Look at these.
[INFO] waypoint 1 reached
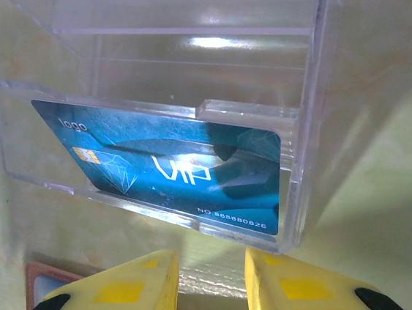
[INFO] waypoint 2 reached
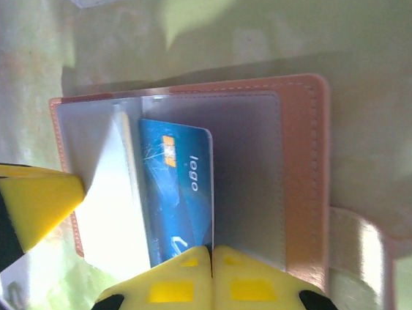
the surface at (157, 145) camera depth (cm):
11.3
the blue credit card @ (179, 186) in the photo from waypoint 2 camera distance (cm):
10.8
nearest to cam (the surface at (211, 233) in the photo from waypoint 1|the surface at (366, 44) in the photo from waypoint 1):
surface at (366, 44) in the photo from waypoint 1
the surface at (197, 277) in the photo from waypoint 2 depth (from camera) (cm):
7.1
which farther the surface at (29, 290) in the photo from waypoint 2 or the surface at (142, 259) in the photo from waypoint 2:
surface at (29, 290) in the photo from waypoint 2
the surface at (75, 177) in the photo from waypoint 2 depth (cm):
15.3
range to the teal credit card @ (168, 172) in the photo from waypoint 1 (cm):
9.8
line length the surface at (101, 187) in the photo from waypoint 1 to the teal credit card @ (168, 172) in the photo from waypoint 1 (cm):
4.6
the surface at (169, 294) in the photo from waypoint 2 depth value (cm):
7.0
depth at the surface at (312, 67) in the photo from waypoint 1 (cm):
10.4
